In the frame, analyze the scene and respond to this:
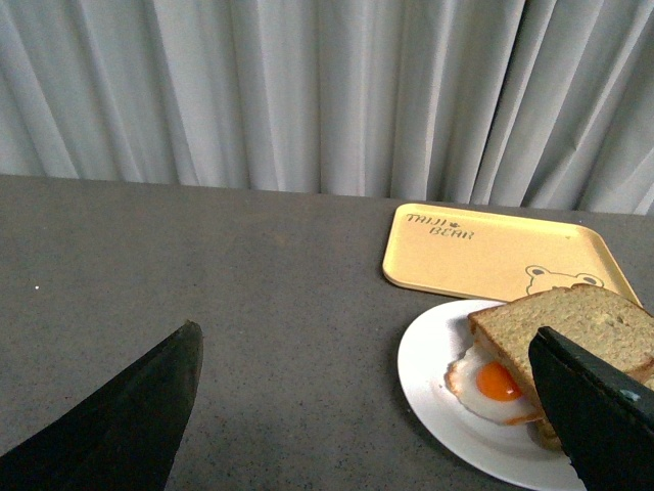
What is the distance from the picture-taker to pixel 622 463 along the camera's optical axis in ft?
0.24

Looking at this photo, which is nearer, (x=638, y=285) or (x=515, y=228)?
(x=638, y=285)

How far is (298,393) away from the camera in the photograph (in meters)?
0.38

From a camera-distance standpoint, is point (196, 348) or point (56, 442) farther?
point (196, 348)

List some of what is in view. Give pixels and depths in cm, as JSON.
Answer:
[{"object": "plate", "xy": [434, 384], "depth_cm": 37.9}]

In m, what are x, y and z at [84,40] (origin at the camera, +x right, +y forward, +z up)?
(-0.376, 0.626, 0.327)

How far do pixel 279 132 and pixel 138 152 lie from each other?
274 millimetres

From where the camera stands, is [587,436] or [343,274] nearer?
[587,436]

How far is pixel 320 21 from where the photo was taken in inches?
23.16

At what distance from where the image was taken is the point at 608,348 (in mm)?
342

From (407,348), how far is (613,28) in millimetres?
526

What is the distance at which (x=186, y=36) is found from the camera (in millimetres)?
613

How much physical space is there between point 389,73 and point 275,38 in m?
0.18

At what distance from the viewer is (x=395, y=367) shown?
40.6 cm

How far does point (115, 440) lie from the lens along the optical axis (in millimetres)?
67

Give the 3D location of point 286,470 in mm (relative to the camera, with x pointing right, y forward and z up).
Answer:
(-31, 316, -170)

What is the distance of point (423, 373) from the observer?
38.2cm

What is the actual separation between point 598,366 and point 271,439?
0.31 metres
